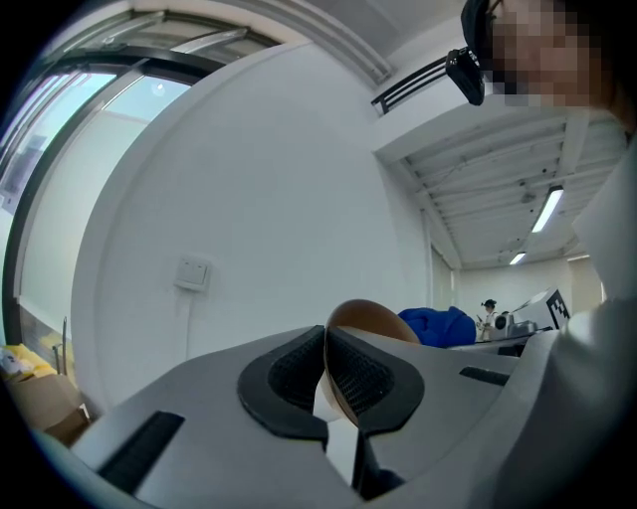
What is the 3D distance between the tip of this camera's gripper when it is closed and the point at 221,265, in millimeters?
409

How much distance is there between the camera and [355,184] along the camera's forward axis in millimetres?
835

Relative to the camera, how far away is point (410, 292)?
1136 mm

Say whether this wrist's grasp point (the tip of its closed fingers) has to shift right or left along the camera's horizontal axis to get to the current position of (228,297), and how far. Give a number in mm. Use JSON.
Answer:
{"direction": "left", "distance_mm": 278}

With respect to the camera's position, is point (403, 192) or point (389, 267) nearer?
point (389, 267)

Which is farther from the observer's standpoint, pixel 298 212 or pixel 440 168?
pixel 440 168

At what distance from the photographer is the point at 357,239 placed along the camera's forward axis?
0.773m

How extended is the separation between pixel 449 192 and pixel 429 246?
0.791m

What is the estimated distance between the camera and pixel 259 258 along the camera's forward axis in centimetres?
46.3

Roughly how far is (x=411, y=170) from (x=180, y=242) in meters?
1.868

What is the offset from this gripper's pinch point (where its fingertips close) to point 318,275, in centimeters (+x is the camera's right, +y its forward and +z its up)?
(-2.1, 47.9, -3.5)

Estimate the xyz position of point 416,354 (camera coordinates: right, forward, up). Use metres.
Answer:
(0.049, 0.062, -0.052)

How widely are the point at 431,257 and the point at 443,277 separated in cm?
199.1

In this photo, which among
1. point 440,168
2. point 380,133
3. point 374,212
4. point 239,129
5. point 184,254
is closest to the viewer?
point 184,254

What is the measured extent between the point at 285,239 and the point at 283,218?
7.8 centimetres

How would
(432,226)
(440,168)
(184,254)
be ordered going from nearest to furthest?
(184,254), (440,168), (432,226)

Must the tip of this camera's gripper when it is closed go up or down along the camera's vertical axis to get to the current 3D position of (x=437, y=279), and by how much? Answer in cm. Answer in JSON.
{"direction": "down", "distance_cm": 44.5}

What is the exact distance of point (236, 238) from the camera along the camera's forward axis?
0.426m

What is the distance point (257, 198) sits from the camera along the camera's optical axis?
1.574 feet

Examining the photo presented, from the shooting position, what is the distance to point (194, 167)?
35.4 centimetres

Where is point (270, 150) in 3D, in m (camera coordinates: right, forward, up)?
(-0.207, 0.525, 0.420)

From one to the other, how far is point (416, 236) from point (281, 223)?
1.434 meters

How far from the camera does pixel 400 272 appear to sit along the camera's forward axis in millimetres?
1043

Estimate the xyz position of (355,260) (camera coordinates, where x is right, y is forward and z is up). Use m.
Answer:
(0.172, 0.738, -0.037)

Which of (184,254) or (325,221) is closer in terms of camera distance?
(184,254)

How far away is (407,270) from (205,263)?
51.04 inches

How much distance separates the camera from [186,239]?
336 millimetres
